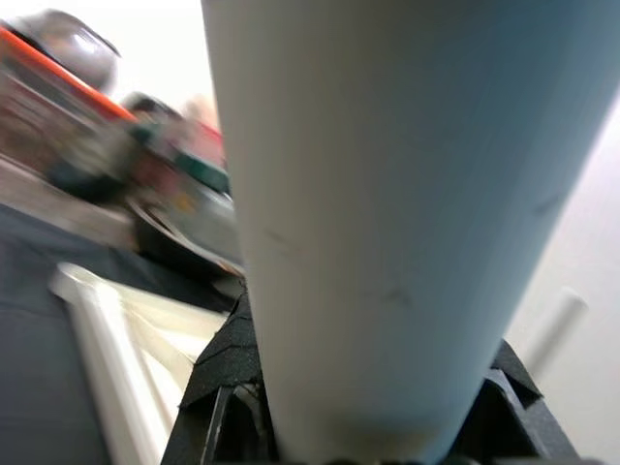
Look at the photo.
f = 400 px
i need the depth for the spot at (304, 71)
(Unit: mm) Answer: 51 mm or so.
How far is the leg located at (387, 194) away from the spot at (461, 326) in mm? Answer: Approximately 26 mm.
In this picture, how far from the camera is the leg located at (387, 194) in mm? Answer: 54 mm from the camera.
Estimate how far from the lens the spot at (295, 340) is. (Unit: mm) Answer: 65 mm from the camera.
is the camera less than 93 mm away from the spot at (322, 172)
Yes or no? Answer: Yes
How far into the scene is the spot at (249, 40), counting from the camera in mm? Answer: 52 mm, roughly.
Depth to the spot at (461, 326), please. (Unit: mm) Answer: It's roughly 63 mm from the lens.
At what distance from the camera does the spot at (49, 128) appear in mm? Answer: The camera is 1032 mm from the spot at (49, 128).
